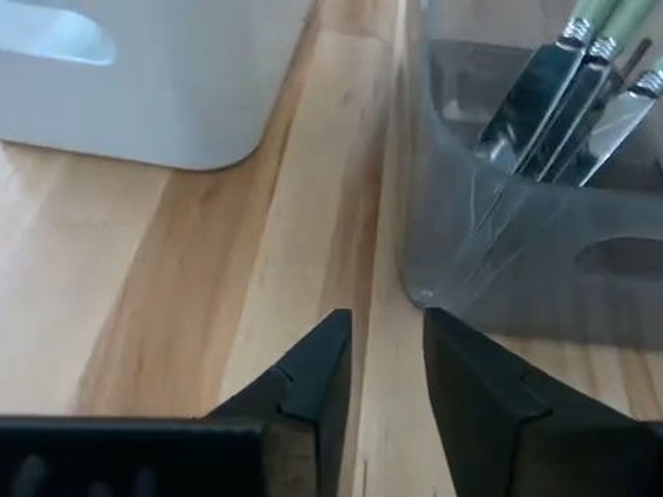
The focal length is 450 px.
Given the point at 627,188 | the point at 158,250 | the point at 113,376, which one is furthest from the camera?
the point at 627,188

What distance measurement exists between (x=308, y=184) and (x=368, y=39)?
0.116 m

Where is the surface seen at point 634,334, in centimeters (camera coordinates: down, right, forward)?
(2.9, 10.3, 14.6)

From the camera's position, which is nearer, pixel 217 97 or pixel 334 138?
pixel 217 97

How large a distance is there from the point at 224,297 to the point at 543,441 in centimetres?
12.3

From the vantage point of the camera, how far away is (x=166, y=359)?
145 mm

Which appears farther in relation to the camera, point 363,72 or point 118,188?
point 363,72

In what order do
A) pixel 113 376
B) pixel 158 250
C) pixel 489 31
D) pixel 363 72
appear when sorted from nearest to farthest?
pixel 113 376 → pixel 158 250 → pixel 363 72 → pixel 489 31

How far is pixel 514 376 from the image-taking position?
6.9 centimetres

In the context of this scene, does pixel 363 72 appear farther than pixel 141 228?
Yes

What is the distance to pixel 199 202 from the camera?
0.596ft

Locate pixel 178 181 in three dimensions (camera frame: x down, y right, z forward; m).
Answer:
(-0.027, -0.063, 0.187)

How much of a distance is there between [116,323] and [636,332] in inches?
6.83

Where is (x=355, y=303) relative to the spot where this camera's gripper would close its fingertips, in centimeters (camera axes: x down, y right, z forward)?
(-0.1, -0.7, 5.0)

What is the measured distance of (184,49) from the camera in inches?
5.24

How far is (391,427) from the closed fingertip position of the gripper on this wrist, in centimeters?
4.4

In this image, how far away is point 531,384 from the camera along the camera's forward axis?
0.217ft

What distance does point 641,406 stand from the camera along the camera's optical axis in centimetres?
14.1

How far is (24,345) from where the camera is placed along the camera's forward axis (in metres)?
0.146

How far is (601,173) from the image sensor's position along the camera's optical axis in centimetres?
19.6

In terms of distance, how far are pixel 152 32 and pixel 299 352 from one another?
0.332 feet

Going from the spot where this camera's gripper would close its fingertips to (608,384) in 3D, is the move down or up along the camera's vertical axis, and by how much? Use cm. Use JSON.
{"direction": "down", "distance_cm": 2.6}

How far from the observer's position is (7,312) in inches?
5.99

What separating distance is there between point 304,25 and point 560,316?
0.211 m

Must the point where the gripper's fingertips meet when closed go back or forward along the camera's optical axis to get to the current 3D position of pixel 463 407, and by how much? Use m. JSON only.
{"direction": "back", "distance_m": 0.032}

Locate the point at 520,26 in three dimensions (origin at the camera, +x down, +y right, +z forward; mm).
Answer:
(-136, 115, 268)

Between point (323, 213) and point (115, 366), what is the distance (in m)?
0.091
